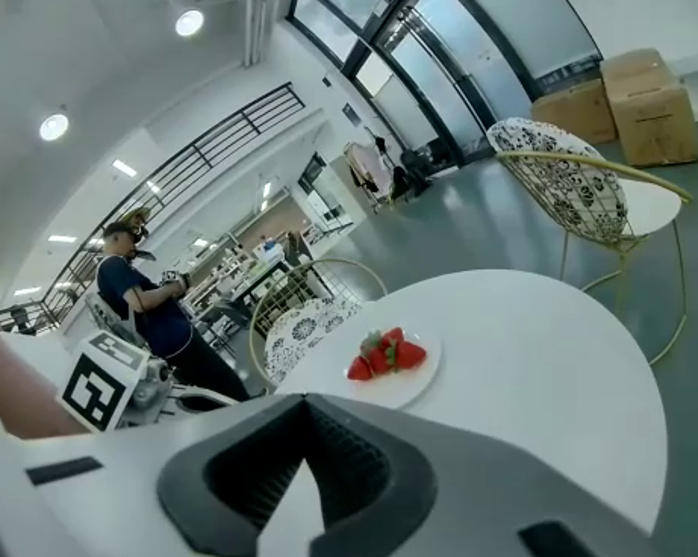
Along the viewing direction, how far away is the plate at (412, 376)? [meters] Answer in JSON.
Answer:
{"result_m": 0.254}
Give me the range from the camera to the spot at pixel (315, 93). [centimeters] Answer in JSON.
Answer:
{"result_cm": 408.7}
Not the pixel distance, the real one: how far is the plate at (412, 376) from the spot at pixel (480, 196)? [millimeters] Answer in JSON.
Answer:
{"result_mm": 2910}
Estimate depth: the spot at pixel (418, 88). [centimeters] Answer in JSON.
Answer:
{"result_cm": 309.3}
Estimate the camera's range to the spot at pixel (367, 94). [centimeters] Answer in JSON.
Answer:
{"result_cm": 378.9}
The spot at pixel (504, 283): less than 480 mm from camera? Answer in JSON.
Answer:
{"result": true}
